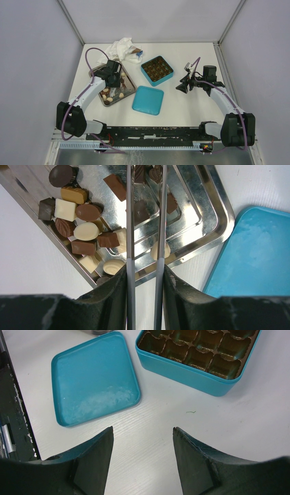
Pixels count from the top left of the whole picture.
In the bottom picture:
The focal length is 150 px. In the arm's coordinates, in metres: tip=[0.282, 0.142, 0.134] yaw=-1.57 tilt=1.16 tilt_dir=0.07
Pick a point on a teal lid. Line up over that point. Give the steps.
Teal lid: pixel (92, 381)
Going straight down, the gripper lands at: (154, 440)
Gap right in the image ≈ -0.135 m
Gap up in the image ≈ 0.130 m
Image right, in the arm's axes = (cos(yaw), sin(yaw)) = (cos(-1.57), sin(-1.57)) = (0.001, -1.000)
Image up, in the arm's axes = (-sin(yaw), cos(yaw)) = (1.000, 0.001)
Move = gap right × image right + gap up × image up = -0.135 × (0.001, -1.000) + 0.130 × (1.000, 0.001) = (0.130, 0.135) m
Target = tip + move = (0.282, 0.142) + (0.130, 0.135) = (0.412, 0.277) m
Length of the move = √(0.130² + 0.135²) = 0.187 m
Lined up before moving (within 0.02 m)? 0.187 ≥ 0.02, so no
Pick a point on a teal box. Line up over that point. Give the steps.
Teal box: pixel (191, 374)
Going straight down, the gripper lands at: (154, 440)
Gap right in the image ≈ 0.067 m
Gap up in the image ≈ 0.101 m
Image right, in the arm's axes = (cos(yaw), sin(yaw)) = (cos(-1.57), sin(-1.57)) = (0.001, -1.000)
Image up, in the arm's axes = (-sin(yaw), cos(yaw)) = (1.000, 0.001)
Move = gap right × image right + gap up × image up = 0.067 × (0.001, -1.000) + 0.101 × (1.000, 0.001) = (0.101, -0.067) m
Target = tip + move = (0.282, 0.142) + (0.101, -0.067) = (0.383, 0.075) m
Length of the move = √(0.101² + (-0.067)²) = 0.121 m
Lined up before moving (within 0.02 m)? 0.121 ≥ 0.02, so no
